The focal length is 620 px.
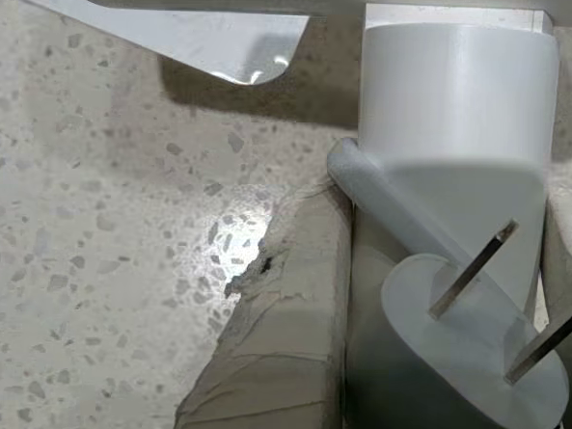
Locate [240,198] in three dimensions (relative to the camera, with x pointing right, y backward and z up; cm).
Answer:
(-1.4, -20.4, 0.5)

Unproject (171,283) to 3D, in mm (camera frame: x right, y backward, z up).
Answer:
(-35, -200, -22)

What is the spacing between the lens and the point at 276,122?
20.7 cm

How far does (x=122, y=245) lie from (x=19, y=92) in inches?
2.29

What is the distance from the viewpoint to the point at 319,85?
0.209 meters

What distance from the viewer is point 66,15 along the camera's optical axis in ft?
0.702

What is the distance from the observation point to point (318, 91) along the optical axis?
0.209 meters

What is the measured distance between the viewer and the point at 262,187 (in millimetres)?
204

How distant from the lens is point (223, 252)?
201 millimetres

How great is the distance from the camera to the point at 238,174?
20.5 centimetres

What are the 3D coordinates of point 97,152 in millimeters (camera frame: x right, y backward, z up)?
(-58, -207, 19)

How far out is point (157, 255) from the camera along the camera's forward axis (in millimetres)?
202

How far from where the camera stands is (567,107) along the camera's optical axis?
20.8 cm

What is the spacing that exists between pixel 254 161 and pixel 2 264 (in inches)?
3.20
